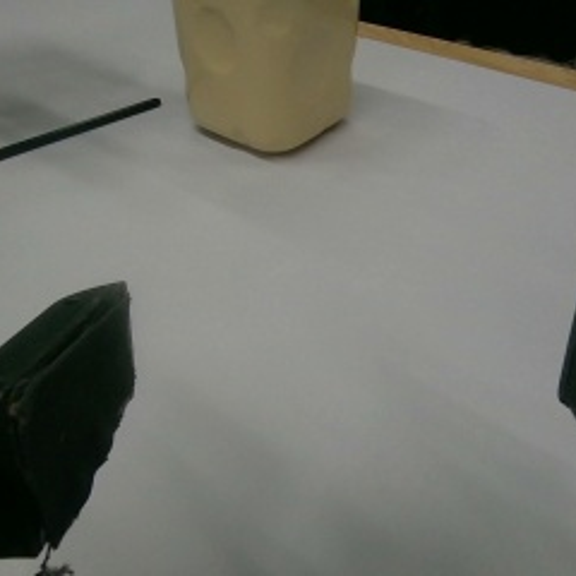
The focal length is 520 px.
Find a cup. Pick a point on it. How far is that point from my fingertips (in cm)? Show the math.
Where the fingertips would meet: pixel (335, 317), depth ≈ 11.2 cm
Cup: pixel (267, 63), depth ≈ 25.9 cm
Forward = object depth − fingertip depth = 25.9 − 11.2 = 14.7 cm
Right of the fingertips ≈ -2.2 cm
Down from the fingertips ≈ -11.8 cm
Distance = √(forward² + right² + down²) = √(14.7² + (-2.2)² + (-11.8)²) = 19.0 cm
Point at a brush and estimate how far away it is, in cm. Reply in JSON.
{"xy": [44, 142], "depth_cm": 31.9}
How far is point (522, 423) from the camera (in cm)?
17.6
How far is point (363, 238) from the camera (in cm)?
24.9
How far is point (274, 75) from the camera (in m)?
0.264
